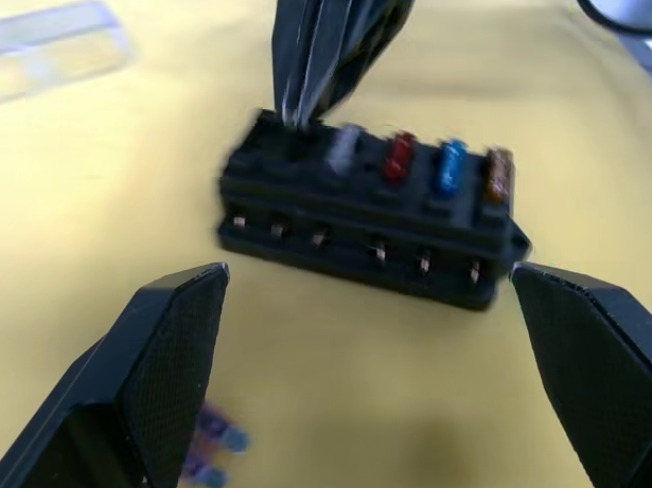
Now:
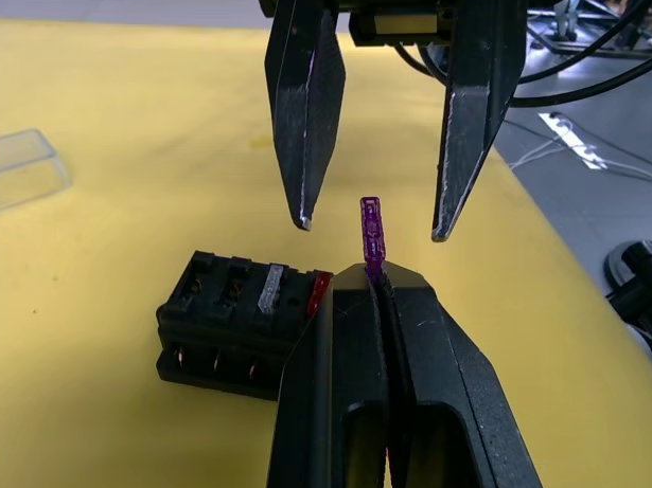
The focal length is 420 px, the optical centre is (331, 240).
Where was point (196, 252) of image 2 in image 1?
[264, 111]
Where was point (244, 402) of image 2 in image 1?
[309, 278]
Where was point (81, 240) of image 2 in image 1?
[142, 113]
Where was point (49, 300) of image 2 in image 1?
[110, 167]
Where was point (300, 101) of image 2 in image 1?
moved
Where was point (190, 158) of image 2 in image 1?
[256, 37]
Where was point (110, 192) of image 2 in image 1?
[173, 68]
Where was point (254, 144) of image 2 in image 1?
hidden
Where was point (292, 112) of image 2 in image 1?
moved
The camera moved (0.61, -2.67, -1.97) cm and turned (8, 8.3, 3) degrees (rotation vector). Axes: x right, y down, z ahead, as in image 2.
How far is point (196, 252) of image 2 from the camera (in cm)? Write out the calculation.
Match in image 1: (264, 111)
Lens distortion: small
Without the rotation = (264, 111) rotated by (-8, -8.3, -3) degrees = (198, 175)
Shift in y = 175 - 252 = -77 px
Pixels from centre = 175 - 240 = -65 px
Depth = (focal length * move down - pixels from centre * move ahead) / shift = (420 * (-2.67) - (-65) * (-1.97)) / (-77) = (-1121.4 - 128.05) / (-77) = -1249.45 / (-77) = 16.2 cm
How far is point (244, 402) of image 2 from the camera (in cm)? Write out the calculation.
Match in image 1: (309, 278)
Lens distortion: small
Without the rotation = (309, 278) rotated by (-8, -8.3, -3) degrees = (249, 342)
Shift in y = 342 - 402 = -60 px
Pixels from centre = 342 - 240 = 102 px
Depth = (focal length * move down - pixels from centre * move ahead) / shift = (420 * (-2.67) - 102 * (-1.97)) / (-60) = (-1121.4 - (-200.94)) / (-60) = -920.46 / (-60) = 15.3 cm
